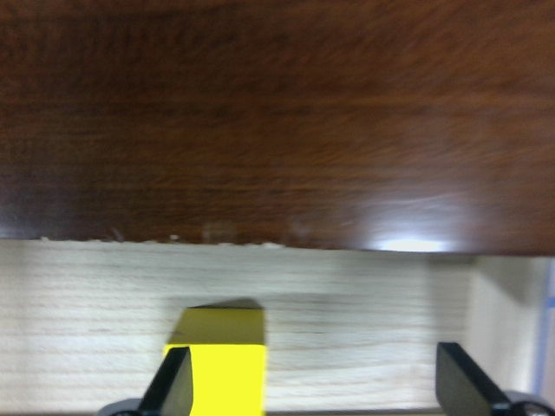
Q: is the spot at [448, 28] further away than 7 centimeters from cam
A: Yes
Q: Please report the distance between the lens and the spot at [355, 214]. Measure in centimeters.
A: 17.1 centimeters
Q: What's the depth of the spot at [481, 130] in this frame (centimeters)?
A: 17.2 centimeters
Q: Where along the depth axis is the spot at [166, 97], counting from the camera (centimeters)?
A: 16.1 centimeters
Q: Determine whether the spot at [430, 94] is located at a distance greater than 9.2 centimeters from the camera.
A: Yes
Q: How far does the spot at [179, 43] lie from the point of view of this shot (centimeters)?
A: 16.0 centimeters
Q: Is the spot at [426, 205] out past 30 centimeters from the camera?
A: No
